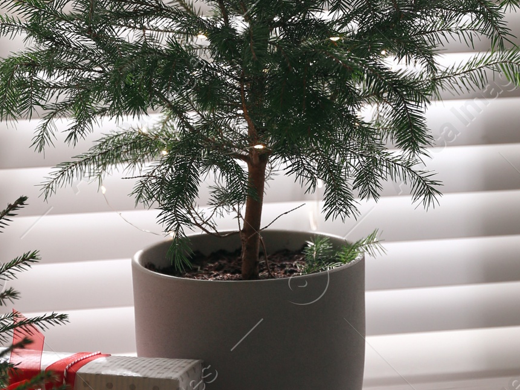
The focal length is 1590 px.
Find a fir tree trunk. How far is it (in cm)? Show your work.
Pixel: (253, 214)
Endpoints: (247, 276), (258, 151)
Span in the image = √((258 − 247)² + (276 − 151)²) = 125 px
Real span ≈ 10.4 cm
Depth = focal length × real span / span in the image = 1590 × 10.4 / 125 = 132.3 cm
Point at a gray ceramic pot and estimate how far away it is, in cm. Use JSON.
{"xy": [262, 361], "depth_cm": 126.8}
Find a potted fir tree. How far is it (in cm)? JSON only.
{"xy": [262, 8], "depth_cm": 118.5}
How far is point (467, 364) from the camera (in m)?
1.65
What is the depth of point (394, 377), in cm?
162.4
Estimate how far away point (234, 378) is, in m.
1.27
